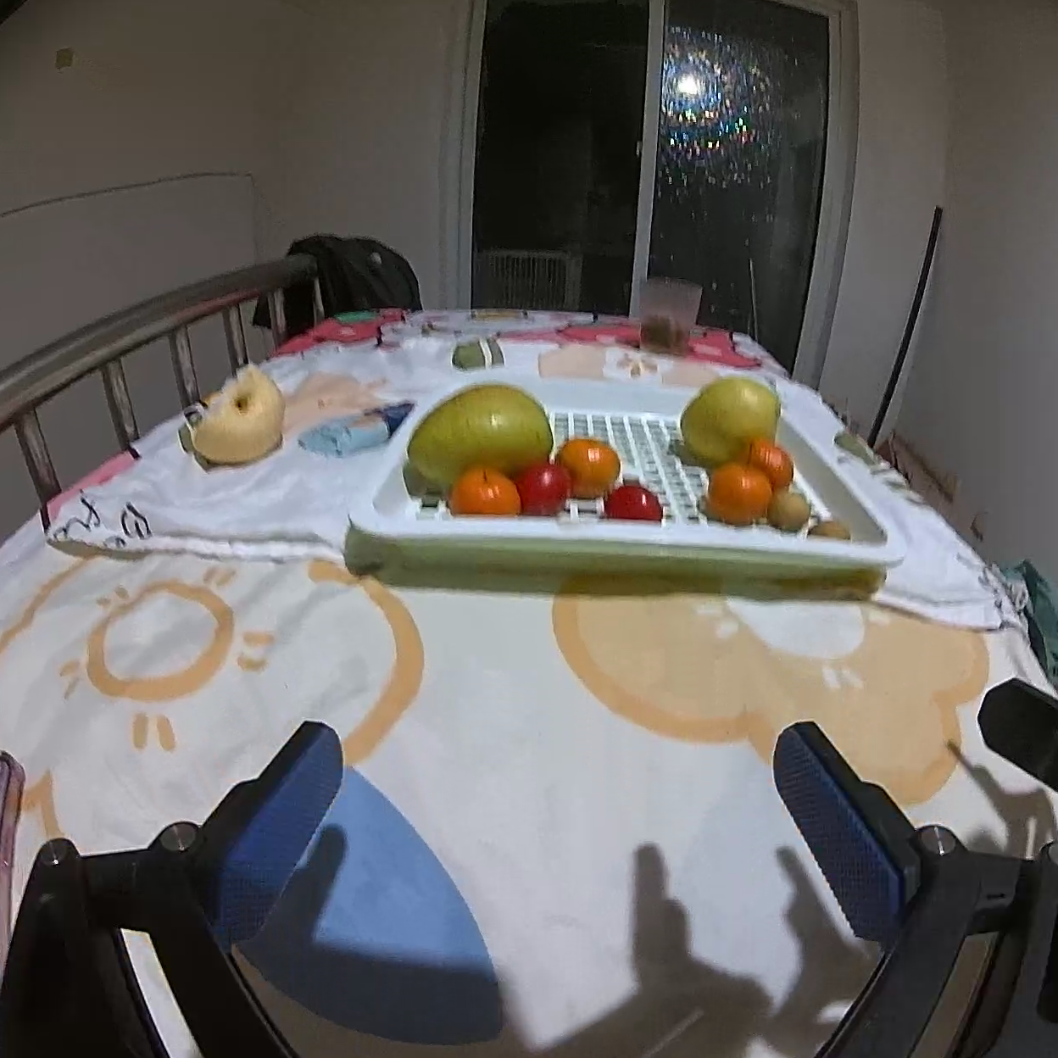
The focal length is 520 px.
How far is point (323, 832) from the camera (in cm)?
15.3
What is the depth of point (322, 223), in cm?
168.3
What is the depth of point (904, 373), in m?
1.750
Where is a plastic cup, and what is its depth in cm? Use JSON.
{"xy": [670, 303], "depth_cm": 62.0}
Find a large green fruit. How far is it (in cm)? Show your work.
Location: (487, 425)
Endpoints: (409, 446), (549, 421)
Size in the image = √((549 - 409)² + (446 - 421)²) = 142 px
Physical size ≈ 8.2 cm
Depth = focal length × physical size / size in the image = 520 × 8.2 / 142 = 30.0 cm
